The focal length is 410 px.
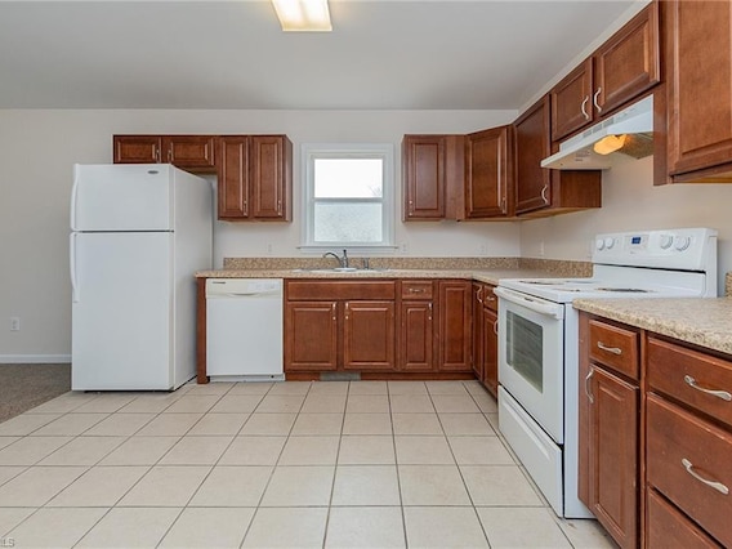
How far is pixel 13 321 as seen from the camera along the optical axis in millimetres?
3949

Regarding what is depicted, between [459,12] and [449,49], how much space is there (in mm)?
411

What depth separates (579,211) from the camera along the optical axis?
286 cm

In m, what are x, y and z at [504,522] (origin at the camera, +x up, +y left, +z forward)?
(-0.97, -0.54, 1.57)

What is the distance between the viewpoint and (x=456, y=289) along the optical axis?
3.31 metres

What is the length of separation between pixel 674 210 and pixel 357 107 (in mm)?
2735

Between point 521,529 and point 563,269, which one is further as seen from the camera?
point 563,269

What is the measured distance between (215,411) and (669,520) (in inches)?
96.9

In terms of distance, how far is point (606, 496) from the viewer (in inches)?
54.7

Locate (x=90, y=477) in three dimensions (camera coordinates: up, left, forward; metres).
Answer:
(-0.95, 1.29, 1.92)

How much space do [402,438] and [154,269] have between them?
217 centimetres

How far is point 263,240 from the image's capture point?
390 cm

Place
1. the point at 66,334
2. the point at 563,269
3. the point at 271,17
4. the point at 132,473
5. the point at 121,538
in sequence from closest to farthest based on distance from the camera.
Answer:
the point at 121,538 → the point at 132,473 → the point at 271,17 → the point at 563,269 → the point at 66,334

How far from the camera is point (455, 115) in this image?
3.90 metres

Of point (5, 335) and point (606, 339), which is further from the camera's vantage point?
point (5, 335)

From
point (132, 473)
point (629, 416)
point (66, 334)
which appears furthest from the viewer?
point (66, 334)

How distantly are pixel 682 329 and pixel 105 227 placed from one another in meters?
3.44

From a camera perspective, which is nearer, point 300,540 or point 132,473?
point 300,540

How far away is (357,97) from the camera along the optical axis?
11.7ft

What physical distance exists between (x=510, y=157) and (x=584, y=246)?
906 mm

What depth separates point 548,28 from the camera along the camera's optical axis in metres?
2.49

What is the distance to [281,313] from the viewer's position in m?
3.32

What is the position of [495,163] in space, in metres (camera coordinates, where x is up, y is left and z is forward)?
(0.90, -1.05, 3.27)
